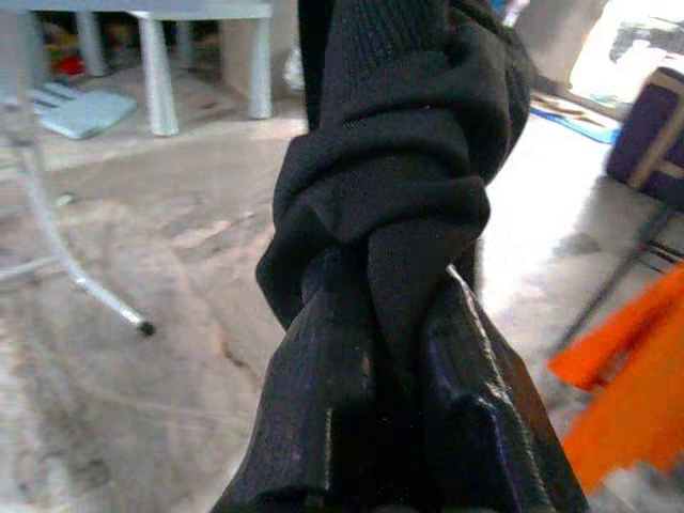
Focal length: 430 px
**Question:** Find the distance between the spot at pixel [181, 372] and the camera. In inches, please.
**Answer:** 36.0

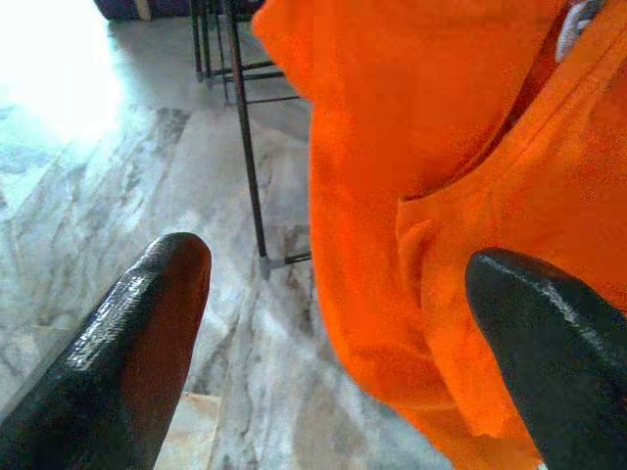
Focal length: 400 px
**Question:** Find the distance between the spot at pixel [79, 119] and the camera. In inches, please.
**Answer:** 45.0

